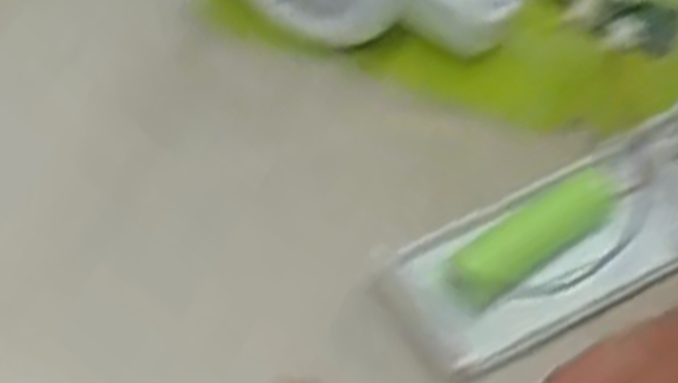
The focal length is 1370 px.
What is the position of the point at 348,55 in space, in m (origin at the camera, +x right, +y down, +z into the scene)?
(0.003, -0.039, 0.394)

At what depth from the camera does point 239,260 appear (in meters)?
0.359

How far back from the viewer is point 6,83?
1.264ft

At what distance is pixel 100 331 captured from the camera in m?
0.344

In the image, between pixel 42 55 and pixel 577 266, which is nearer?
pixel 577 266

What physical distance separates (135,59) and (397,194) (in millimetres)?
87

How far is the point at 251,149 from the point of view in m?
0.380

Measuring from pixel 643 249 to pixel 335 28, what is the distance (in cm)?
11.1

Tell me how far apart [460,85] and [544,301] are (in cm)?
8.0

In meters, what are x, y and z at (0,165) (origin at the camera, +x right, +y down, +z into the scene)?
(-0.092, -0.007, 0.370)

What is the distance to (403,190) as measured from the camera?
1.211ft

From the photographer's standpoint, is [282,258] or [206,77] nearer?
[282,258]

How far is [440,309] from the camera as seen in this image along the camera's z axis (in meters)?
0.340

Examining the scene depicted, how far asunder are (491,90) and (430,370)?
92mm

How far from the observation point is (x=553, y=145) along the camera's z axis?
0.378m

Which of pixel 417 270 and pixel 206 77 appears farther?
pixel 206 77

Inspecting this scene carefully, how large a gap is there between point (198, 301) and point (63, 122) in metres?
0.070

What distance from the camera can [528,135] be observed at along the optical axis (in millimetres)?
382

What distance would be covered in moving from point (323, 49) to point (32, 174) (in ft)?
0.297

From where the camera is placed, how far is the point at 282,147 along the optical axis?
1.246 ft

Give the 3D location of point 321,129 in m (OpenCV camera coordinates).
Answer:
(-0.005, -0.017, 0.383)
